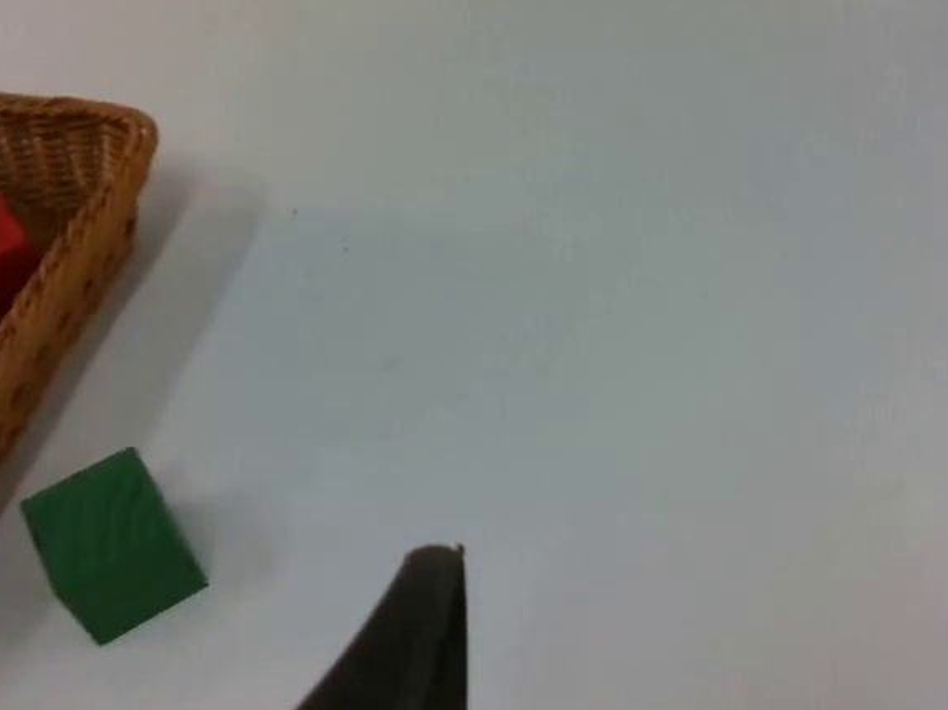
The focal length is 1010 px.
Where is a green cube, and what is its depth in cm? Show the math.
Position in the image: (114, 553)
Edge pixels: (71, 475), (148, 620)
Size in pixels = √((148 - 71)² + (620 - 475)²) = 164 px
Physical size ≈ 6.8 cm
Distance = focal length × physical size / size in pixels = 1010 × 6.8 / 164 = 41.9 cm
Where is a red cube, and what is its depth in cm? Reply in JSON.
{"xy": [7, 252], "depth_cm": 49.3}
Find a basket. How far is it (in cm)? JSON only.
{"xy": [67, 161], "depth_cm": 57.9}
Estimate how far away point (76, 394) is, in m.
0.508
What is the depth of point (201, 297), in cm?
54.8
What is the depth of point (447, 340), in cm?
51.9
